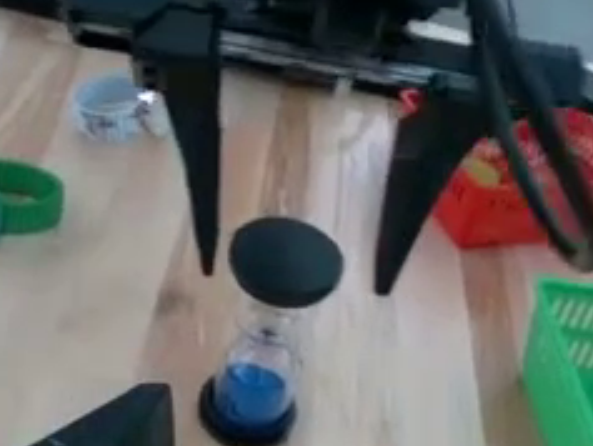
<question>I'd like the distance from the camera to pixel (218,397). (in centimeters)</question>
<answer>37.3</answer>
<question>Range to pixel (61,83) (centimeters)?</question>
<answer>58.3</answer>
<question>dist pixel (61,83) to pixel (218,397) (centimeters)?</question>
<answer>30.2</answer>
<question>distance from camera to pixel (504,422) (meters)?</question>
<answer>0.413</answer>
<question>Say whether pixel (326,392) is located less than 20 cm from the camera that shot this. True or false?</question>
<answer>False.</answer>
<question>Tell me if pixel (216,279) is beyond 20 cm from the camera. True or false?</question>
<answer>True.</answer>
